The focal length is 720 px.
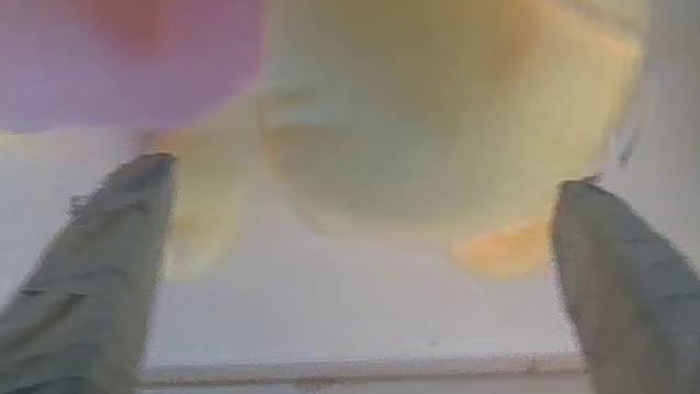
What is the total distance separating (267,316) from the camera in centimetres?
23.2

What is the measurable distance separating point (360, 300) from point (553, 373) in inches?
2.90

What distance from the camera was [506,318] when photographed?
24.9 cm

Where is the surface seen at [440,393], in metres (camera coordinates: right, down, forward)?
(0.030, 0.066, 0.243)

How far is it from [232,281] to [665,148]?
15.7 cm

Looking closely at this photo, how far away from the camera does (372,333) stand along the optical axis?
23.9cm

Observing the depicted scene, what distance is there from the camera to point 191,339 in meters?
0.23

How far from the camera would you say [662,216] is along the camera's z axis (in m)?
0.26

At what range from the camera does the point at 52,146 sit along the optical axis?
8.50 inches

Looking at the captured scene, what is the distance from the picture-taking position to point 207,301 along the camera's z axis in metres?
0.23

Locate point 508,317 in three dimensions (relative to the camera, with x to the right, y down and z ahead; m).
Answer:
(0.054, 0.042, 0.249)

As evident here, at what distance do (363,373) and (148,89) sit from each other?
4.50 inches

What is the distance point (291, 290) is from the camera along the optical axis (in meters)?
0.23

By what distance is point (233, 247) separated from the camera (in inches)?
8.99

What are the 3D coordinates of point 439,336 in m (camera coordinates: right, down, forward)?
(0.030, 0.047, 0.243)
